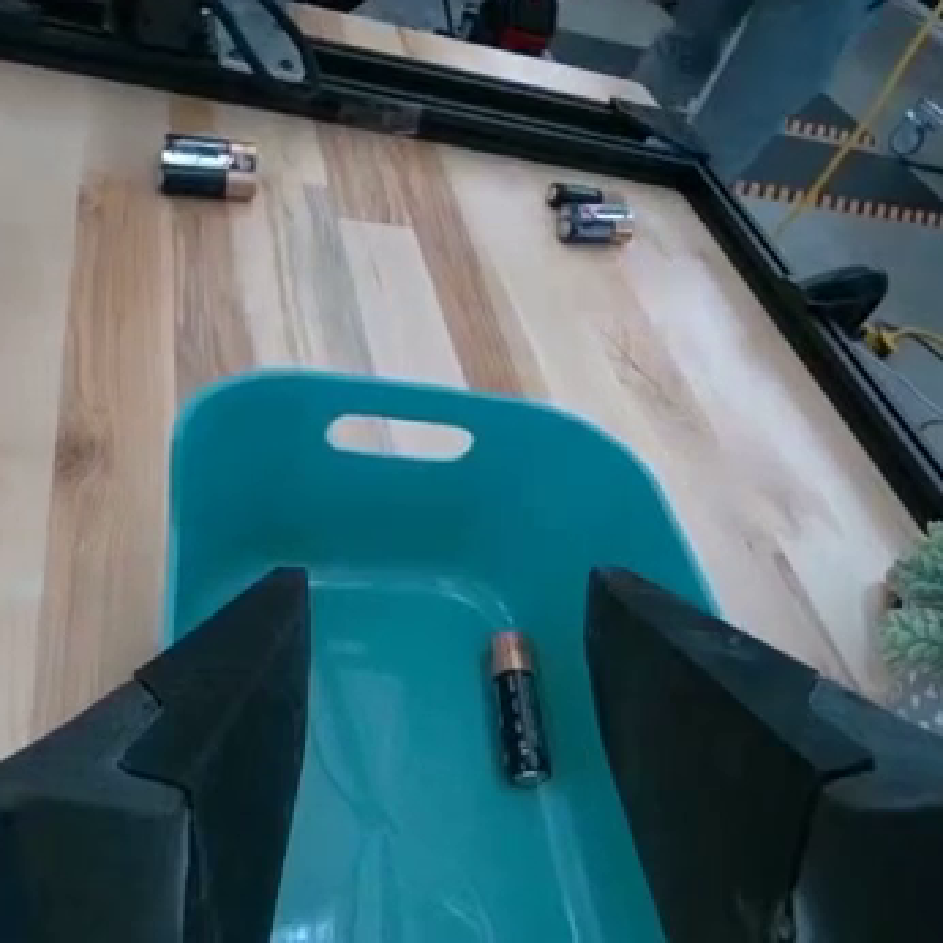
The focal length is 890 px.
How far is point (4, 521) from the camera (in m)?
0.288
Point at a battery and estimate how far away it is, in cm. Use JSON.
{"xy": [508, 655], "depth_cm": 29.1}
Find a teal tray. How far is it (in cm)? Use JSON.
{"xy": [448, 549], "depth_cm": 30.8}
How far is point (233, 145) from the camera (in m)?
0.458
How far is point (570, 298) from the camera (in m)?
0.484
